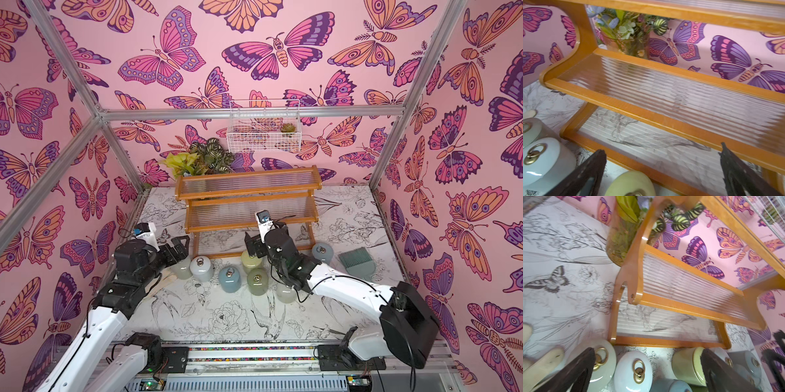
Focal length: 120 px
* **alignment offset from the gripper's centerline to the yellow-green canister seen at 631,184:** 49 mm to the left / 119 mm down
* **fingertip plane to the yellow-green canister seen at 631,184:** 40 mm
